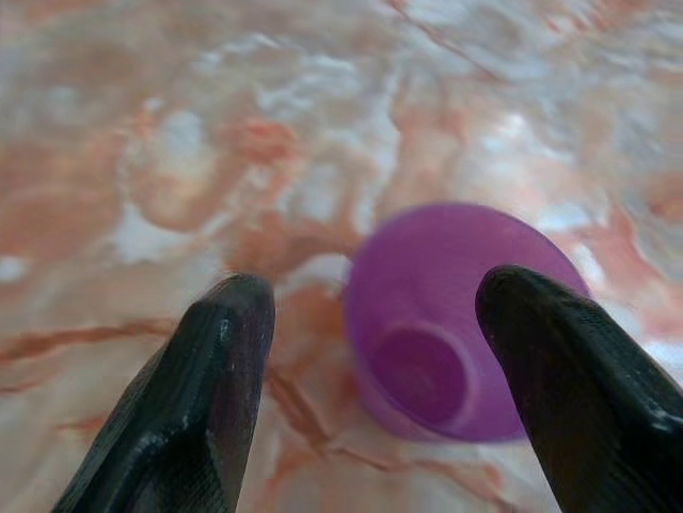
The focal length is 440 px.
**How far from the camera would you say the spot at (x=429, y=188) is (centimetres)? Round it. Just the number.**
25

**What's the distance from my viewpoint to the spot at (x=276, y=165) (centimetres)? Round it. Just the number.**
26

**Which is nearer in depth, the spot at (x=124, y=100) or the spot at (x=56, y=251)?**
spot at (x=56, y=251)

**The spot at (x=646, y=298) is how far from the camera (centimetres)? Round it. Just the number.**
22

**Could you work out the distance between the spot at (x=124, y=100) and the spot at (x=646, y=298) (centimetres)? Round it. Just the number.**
33

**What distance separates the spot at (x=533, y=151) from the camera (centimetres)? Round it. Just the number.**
27

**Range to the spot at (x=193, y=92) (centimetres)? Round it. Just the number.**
29

